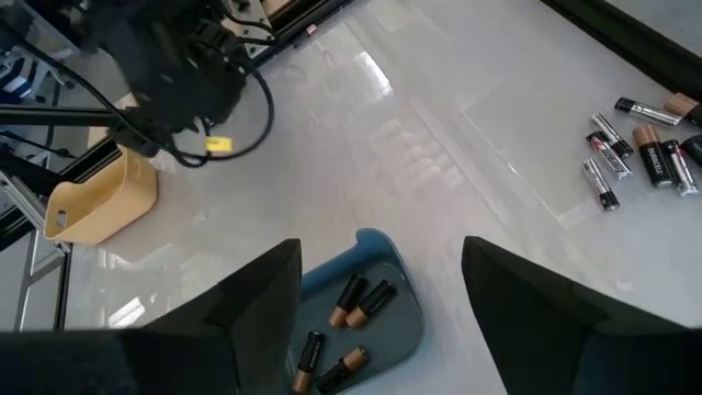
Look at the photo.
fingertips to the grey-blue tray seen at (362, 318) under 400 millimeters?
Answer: Yes
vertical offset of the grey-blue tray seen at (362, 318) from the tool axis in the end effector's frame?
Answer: Down: 148 millimeters
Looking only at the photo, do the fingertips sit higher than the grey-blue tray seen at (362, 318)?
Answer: Yes
